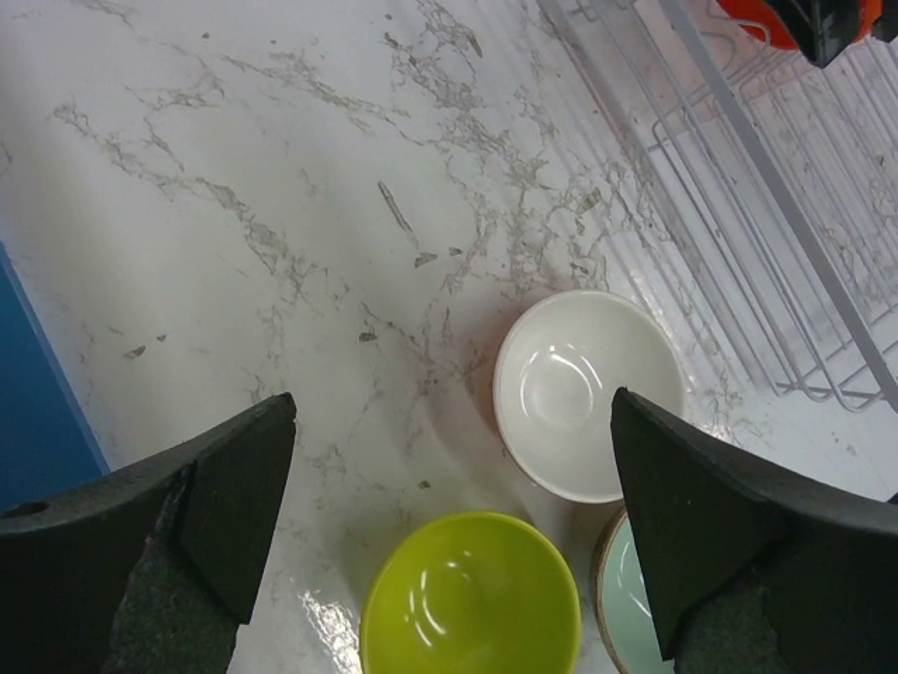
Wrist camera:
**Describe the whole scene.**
Several bowls sit on a white marble-patterned surface, seen from above between two dark gripper fingers. A white wire rack stands at the upper right with something orange-red near it. A flat blue area shows along the left edge.

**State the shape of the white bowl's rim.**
The white bowl's rim is round.

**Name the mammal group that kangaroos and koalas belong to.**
Kangaroos and koalas are marsupials.

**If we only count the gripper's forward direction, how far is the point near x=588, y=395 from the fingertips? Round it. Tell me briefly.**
11 centimetres from the fingertips.

